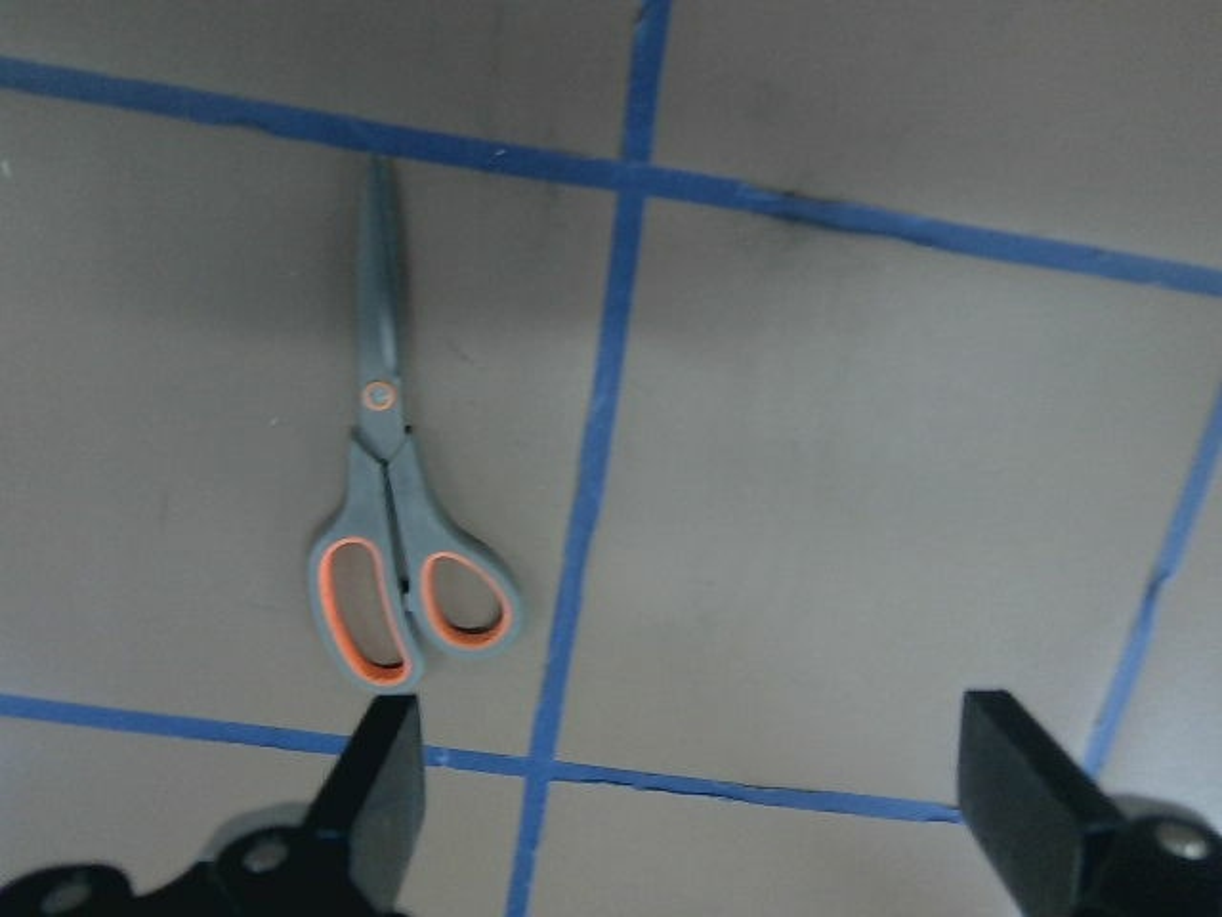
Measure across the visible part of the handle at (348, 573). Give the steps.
Real size ~ 3.3 cm
Edges: (309, 582), (391, 565)
Apparent size = sqrt((391 - 309)**2 + (582 - 565)**2) = 84 px
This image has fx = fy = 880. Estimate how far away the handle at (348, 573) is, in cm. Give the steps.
Depth = focal length * real size / apparent size = 880 * 3.3 / 84 = 34.6 cm
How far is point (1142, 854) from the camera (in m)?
0.100
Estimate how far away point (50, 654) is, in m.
0.351
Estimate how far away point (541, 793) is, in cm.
37.6
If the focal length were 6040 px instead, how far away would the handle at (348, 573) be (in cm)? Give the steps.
Depth = focal length * real size / apparent size = 6040 * 3.3 / 84 = 237.3 cm
